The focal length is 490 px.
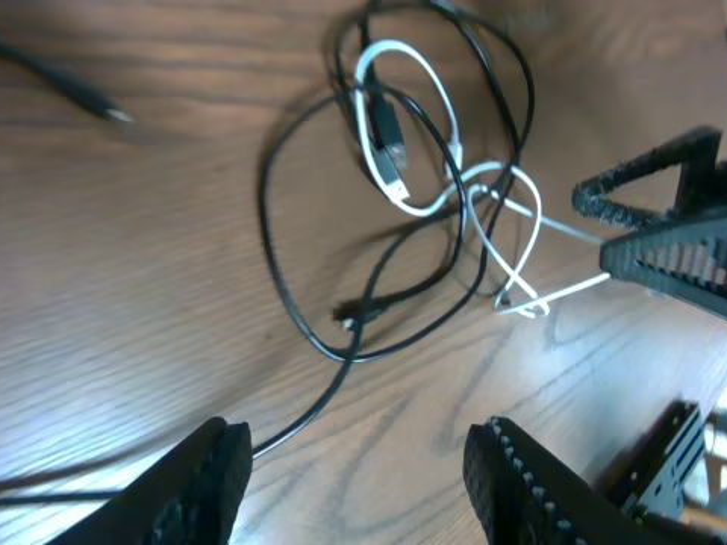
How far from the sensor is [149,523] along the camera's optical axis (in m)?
0.061

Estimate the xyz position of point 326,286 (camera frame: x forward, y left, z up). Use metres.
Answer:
(0.278, 0.021, -0.008)

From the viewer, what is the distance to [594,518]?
0.200 ft

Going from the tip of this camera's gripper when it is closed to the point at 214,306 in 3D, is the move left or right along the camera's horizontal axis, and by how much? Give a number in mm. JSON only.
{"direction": "left", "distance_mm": 71}

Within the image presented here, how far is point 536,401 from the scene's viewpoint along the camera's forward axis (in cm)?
40.0

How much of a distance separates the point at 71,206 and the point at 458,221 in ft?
0.777

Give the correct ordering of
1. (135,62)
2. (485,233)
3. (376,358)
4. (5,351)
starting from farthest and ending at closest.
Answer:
(485,233) > (376,358) > (135,62) > (5,351)

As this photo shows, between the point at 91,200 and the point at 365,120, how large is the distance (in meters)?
0.159

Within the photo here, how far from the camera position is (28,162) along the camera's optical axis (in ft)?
0.635

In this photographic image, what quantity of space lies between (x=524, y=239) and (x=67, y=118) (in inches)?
12.57

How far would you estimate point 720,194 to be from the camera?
0.261 meters

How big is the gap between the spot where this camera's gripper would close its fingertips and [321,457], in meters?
0.193

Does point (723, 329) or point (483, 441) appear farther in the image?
point (723, 329)

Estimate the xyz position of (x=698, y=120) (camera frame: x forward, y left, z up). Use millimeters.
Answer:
(630, -432, 196)

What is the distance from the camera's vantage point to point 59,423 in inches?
7.79

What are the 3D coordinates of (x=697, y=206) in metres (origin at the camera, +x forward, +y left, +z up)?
(0.271, -0.185, 0.036)

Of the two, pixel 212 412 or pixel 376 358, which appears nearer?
pixel 212 412

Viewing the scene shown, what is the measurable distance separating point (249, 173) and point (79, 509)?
168 mm

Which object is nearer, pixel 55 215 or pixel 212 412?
pixel 55 215

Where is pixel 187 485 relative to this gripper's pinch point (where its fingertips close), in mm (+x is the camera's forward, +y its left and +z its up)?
(-22, 25, 2)

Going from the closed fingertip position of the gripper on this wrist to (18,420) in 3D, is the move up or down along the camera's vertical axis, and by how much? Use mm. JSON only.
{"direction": "down", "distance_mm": 24}

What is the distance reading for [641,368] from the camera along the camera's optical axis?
51.4 cm

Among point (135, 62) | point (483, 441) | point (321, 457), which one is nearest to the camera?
point (483, 441)

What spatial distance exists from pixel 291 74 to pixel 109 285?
145 millimetres

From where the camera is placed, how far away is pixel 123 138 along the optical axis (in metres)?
0.215

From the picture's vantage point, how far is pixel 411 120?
0.321m

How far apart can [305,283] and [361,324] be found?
0.137 feet
